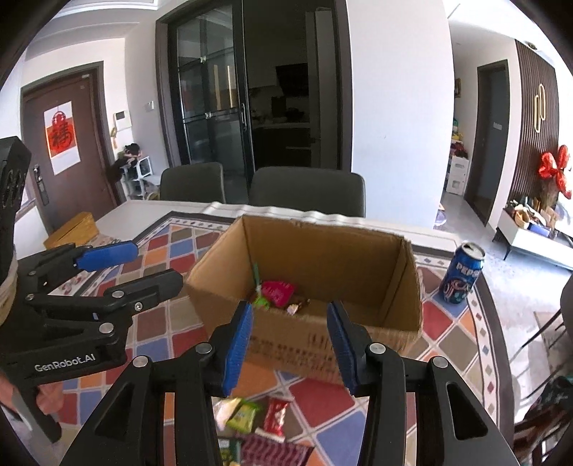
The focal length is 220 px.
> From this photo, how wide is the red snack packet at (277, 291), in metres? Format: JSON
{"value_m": 0.049}
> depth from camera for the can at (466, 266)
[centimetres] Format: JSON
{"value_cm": 27.9}
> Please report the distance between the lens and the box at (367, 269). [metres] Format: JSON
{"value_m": 0.294}
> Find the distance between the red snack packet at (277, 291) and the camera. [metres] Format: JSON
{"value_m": 0.335}
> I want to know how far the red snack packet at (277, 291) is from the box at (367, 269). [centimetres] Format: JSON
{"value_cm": 13.8}
